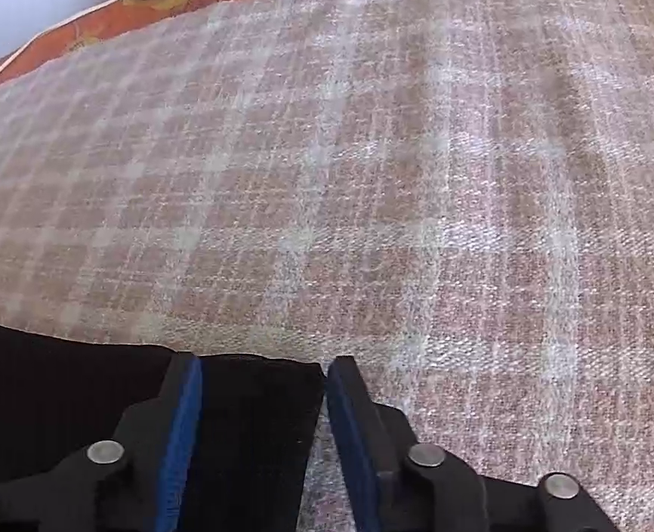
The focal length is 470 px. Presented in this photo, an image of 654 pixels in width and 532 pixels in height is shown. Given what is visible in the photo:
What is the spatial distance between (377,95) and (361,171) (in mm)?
41

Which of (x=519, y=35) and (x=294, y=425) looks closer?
(x=294, y=425)

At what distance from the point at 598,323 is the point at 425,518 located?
0.281ft

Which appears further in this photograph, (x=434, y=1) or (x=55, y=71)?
(x=55, y=71)

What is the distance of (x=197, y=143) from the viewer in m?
0.206

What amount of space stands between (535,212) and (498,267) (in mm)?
24

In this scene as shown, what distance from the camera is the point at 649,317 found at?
116 millimetres

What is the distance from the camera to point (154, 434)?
0.263 feet

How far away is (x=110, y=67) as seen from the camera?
0.912 ft

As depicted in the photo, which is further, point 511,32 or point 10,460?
point 511,32

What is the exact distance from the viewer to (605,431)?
0.106 meters

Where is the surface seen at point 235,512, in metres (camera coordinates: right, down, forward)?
(-0.023, 0.069, 0.115)

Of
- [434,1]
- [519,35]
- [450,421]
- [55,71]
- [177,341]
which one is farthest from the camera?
[55,71]

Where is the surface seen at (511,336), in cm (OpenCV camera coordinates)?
(5.4, 2.1, 12.8)

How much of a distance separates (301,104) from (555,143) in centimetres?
11.0

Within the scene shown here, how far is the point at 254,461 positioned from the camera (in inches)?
4.76

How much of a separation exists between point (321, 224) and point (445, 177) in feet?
0.155

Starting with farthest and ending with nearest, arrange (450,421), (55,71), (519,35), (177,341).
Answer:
(55,71), (519,35), (177,341), (450,421)

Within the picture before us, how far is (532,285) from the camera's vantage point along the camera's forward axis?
0.133m

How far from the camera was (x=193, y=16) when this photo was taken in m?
0.274

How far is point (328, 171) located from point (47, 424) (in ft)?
0.470

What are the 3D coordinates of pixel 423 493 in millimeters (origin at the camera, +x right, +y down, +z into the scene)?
(18, 40, 74)

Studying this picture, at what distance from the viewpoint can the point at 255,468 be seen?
4.73 inches
